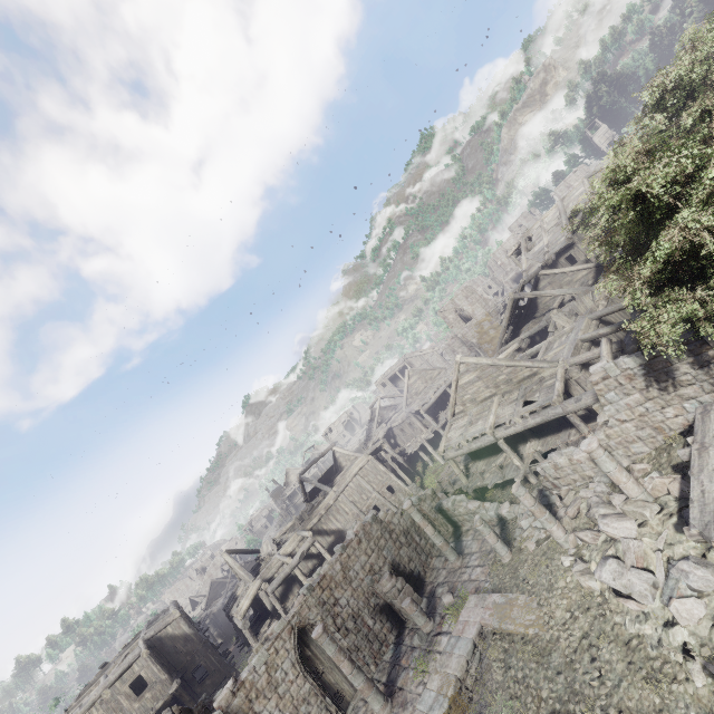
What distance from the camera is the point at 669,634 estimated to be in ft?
27.2

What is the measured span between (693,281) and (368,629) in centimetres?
1909

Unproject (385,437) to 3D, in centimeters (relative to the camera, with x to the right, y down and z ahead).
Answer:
(365, 1038, 4581)

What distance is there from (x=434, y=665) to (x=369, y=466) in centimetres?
2064

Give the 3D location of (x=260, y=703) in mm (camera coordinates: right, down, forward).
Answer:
(-3869, 13888, 14312)

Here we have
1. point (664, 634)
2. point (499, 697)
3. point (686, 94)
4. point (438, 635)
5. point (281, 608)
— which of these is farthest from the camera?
point (281, 608)

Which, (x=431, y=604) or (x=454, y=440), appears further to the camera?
(x=454, y=440)

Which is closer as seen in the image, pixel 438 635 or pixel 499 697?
pixel 499 697

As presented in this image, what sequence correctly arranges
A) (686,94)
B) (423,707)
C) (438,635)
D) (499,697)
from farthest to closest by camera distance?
(686,94) > (438,635) > (423,707) > (499,697)

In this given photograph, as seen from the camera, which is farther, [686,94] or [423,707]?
[686,94]

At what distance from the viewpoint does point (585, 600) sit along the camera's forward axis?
36.0 ft

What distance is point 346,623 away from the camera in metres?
17.0

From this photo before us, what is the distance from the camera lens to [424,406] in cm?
3778

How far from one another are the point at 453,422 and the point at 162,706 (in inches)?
963

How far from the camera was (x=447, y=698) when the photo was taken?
12.0 meters

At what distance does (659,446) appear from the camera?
12.2 m

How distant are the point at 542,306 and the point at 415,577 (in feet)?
76.7

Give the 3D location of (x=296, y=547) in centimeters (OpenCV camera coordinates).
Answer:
(-491, 1536, 2883)

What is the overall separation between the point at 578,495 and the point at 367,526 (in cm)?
1072

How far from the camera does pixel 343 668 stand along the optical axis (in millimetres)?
13984

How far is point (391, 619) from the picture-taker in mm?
17938

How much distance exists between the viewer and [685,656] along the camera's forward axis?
25.3 ft

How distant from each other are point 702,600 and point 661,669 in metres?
1.83
